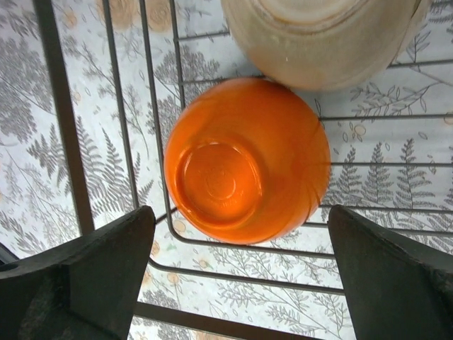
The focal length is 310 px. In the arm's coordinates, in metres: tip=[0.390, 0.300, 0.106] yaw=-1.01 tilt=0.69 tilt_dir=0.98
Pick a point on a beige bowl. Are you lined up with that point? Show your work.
Beige bowl: pixel (322, 35)
Where the gripper would land, going straight down: (253, 198)
Offset right in the picture ≈ 0.033 m
Offset up in the picture ≈ 0.079 m
Picture right, in the arm's axes = (cos(yaw), sin(yaw)) = (cos(-1.01), sin(-1.01)) = (0.532, -0.847)
Picture up, in the arm's axes = (-sin(yaw), cos(yaw)) = (0.847, 0.532)
Move = offset right × picture right + offset up × picture up = 0.033 × (0.532, -0.847) + 0.079 × (0.847, 0.532) = (0.084, 0.014) m
Target = tip + move = (0.390, 0.300) + (0.084, 0.014) = (0.474, 0.314) m
Length of the move = √(0.084² + 0.014²) = 0.085 m
Lined up (within 0.02 m)? 0.085 ≥ 0.02, so no
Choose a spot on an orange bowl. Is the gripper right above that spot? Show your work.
Orange bowl: pixel (244, 159)
Where the gripper would land, going straight down: (253, 198)
Offset right in the picture ≈ -0.004 m
Offset up in the picture ≈ 0.022 m
Picture right, in the arm's axes = (cos(yaw), sin(yaw)) = (cos(-1.01), sin(-1.01)) = (0.532, -0.847)
Picture up, in the arm's axes = (-sin(yaw), cos(yaw)) = (0.847, 0.532)
Move = offset right × picture right + offset up × picture up = -0.004 × (0.532, -0.847) + 0.022 × (0.847, 0.532) = (0.017, 0.015) m
Target = tip + move = (0.390, 0.300) + (0.017, 0.015) = (0.407, 0.315) m
Length of the move = √(0.017² + 0.015²) = 0.023 m
Lined up (within 0.02 m)? 0.023 ≥ 0.02, so no
